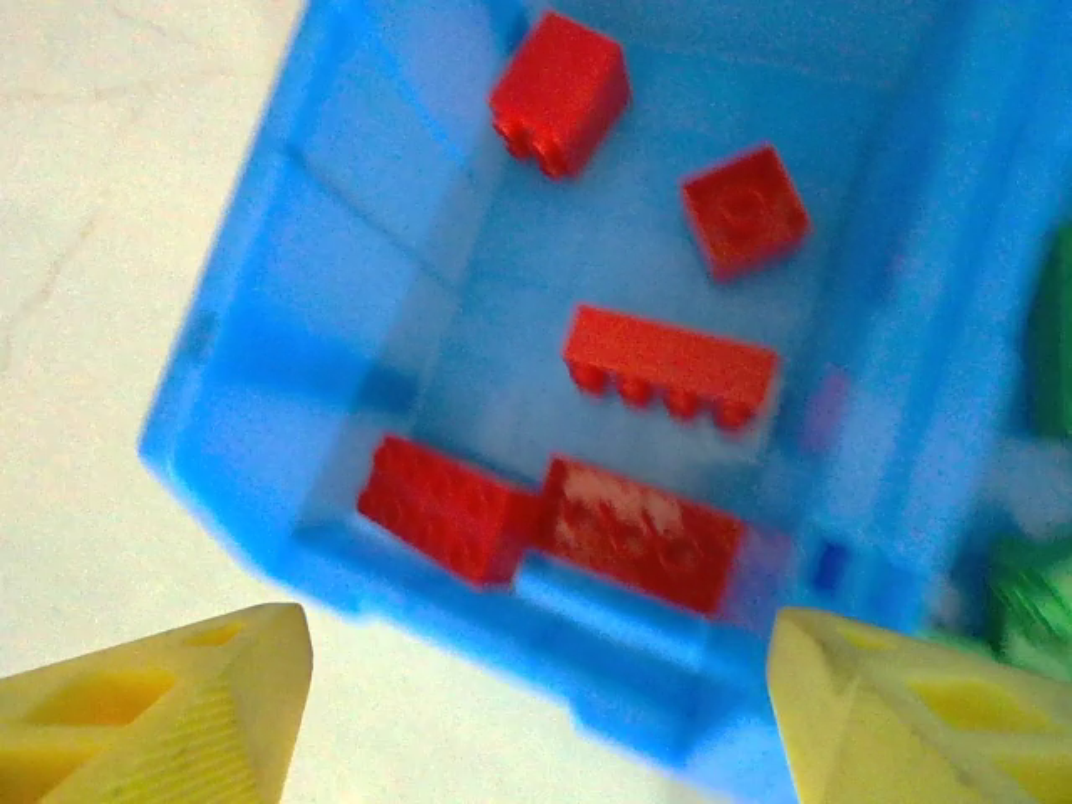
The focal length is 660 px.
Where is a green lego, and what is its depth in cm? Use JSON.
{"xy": [1051, 317], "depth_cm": 19.4}
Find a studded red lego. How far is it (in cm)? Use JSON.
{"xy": [560, 96], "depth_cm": 21.9}
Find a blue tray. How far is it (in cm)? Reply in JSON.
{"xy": [399, 272], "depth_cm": 21.2}
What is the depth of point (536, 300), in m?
0.25
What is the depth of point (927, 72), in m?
0.15
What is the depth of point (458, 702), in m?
0.24
